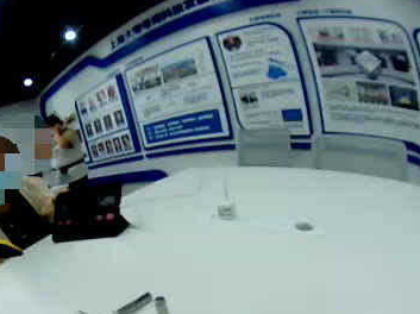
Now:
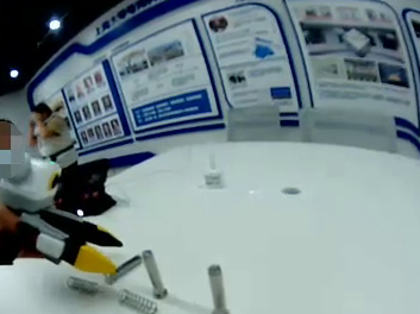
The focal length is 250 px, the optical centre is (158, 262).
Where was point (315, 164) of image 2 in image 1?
[328, 195]
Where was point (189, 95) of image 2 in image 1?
[201, 114]
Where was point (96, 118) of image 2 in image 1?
[108, 132]
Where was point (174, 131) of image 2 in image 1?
[184, 150]
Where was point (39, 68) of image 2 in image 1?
[53, 78]
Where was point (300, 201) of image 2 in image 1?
[312, 238]
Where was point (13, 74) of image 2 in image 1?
[27, 82]
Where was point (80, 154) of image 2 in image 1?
[90, 167]
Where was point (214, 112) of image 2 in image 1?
[225, 132]
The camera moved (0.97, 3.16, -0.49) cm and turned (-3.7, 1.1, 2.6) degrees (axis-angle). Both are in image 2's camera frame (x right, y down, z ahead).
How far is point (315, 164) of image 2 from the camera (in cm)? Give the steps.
In image 1: (328, 195)
Lens distortion: too large to triangulate
Depth ~ 54.2 cm
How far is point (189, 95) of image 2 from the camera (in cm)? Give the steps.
In image 1: (201, 114)
Lens distortion: too large to triangulate
Depth ~ 201.0 cm
